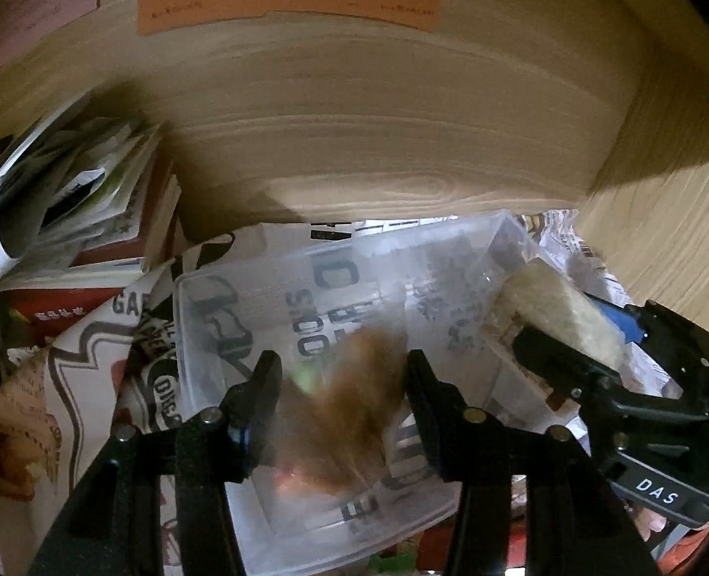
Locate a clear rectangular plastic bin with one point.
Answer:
[226, 307]

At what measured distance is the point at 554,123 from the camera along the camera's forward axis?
238 millimetres

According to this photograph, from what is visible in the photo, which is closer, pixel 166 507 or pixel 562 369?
pixel 562 369

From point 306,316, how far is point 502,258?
17.8 centimetres

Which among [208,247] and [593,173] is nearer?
[208,247]

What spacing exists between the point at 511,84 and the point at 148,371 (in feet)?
1.235

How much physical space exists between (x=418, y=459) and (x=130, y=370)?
0.681 feet

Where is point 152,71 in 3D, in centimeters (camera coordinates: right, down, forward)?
(-13.4, -14.6, 12.9)

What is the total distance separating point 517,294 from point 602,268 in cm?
35.3

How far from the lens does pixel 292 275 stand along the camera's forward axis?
18.7cm

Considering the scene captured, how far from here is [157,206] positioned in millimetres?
157

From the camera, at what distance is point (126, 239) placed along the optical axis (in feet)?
0.405

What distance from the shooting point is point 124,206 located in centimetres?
10.7

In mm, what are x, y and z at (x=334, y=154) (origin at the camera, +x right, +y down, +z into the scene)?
(-16, -109, 230)

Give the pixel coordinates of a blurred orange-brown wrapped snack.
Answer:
[344,415]

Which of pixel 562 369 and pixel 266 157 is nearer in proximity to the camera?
pixel 562 369

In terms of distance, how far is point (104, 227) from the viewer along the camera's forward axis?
0.355 ft

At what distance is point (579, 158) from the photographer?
0.923ft

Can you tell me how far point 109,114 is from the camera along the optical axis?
13.8cm
